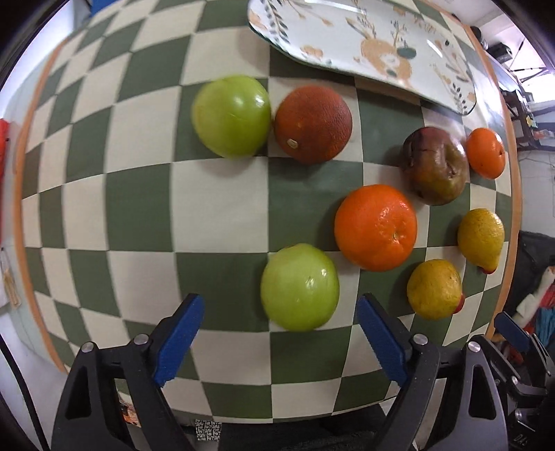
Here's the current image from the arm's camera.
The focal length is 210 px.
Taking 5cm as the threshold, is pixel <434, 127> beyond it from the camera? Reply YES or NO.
YES

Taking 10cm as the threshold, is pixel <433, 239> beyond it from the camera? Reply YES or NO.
YES

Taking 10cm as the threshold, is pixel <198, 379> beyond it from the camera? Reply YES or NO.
YES

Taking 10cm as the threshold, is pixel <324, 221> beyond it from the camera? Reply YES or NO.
YES

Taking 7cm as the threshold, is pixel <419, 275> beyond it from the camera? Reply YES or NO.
YES

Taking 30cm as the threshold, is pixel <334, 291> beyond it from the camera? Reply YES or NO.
NO

